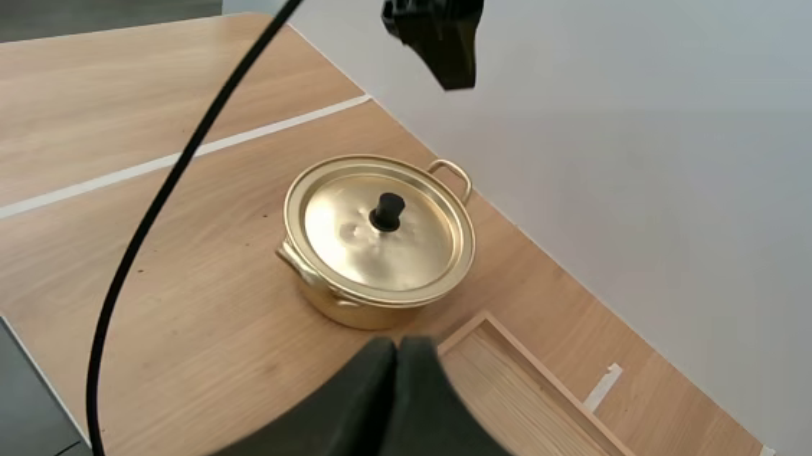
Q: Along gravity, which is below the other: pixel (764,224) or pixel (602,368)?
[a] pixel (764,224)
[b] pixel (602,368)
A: [b] pixel (602,368)
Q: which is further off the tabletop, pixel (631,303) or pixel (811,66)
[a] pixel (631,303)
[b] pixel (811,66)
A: [b] pixel (811,66)
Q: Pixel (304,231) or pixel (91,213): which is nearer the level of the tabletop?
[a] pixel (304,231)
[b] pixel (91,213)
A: [b] pixel (91,213)
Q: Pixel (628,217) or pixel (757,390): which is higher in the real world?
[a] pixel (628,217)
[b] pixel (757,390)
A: [a] pixel (628,217)
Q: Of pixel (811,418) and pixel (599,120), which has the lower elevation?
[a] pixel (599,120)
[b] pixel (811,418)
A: [b] pixel (811,418)
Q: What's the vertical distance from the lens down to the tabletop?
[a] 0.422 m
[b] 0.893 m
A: [a] 0.422 m
